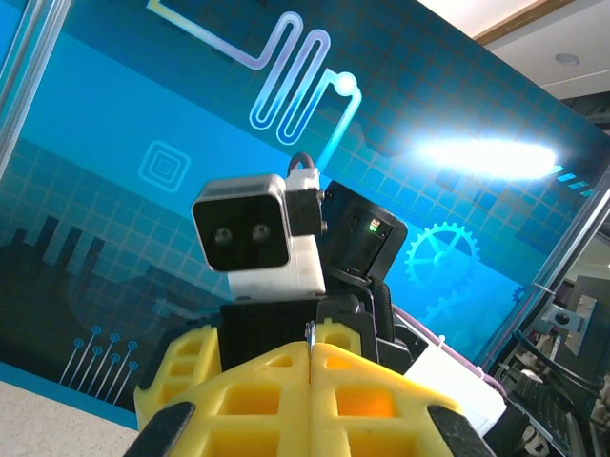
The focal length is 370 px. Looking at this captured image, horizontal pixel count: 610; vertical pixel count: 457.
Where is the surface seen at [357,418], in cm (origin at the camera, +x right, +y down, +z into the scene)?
(0.9, 3.1, 6.0)

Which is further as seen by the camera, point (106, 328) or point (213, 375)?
point (106, 328)

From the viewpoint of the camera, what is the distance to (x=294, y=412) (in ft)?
0.200

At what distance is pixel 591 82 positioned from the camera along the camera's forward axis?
8.642 feet

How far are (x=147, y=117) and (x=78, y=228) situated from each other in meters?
0.236

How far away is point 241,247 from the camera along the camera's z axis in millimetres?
178

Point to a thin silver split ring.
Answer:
(311, 331)

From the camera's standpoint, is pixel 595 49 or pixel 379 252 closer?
pixel 379 252

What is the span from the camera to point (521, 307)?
2.500ft

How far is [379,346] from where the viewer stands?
277mm

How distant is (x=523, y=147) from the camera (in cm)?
69.7

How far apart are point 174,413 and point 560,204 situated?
859mm

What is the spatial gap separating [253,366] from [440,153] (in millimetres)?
684

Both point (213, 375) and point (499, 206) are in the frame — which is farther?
point (499, 206)

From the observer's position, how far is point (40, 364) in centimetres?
71.1

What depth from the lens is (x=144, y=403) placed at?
13.7 cm

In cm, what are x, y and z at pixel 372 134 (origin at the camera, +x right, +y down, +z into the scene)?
(12.1, -16.8, 66.8)

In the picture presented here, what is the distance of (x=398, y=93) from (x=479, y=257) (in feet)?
1.182
